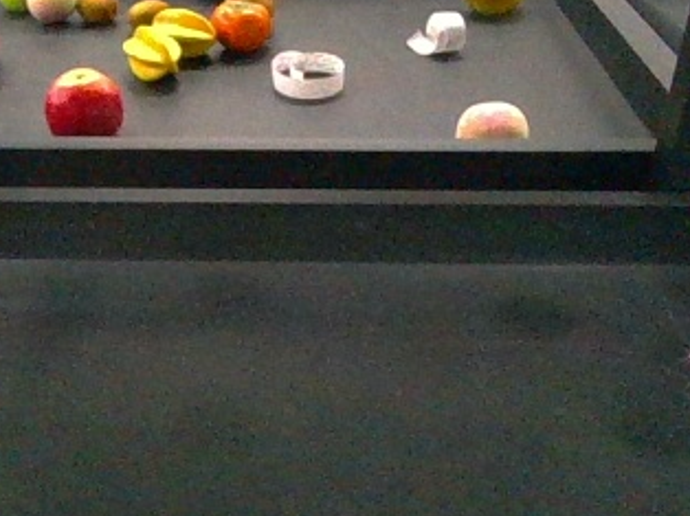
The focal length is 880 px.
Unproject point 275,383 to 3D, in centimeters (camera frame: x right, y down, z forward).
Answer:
(-5.7, 10.0, 71.8)

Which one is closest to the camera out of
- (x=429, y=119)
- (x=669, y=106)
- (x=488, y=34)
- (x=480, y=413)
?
(x=480, y=413)

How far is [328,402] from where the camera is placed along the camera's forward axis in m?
0.71

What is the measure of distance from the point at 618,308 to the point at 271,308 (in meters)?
0.31

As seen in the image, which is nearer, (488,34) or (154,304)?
(154,304)

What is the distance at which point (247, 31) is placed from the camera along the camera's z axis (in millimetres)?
1212

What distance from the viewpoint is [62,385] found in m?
0.70

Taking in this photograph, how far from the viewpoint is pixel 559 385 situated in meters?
0.73

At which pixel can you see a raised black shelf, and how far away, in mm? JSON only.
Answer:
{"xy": [207, 104], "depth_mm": 1101}

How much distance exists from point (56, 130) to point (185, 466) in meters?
0.52

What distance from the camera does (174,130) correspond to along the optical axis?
1047 mm

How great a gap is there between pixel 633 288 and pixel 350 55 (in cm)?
57.0

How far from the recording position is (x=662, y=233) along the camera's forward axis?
33.16 inches

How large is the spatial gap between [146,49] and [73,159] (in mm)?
324

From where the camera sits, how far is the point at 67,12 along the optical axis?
4.288 ft

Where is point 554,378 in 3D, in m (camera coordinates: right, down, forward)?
(0.167, 0.095, 0.739)

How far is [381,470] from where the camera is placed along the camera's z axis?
0.66 meters

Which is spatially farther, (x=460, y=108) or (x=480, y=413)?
(x=460, y=108)
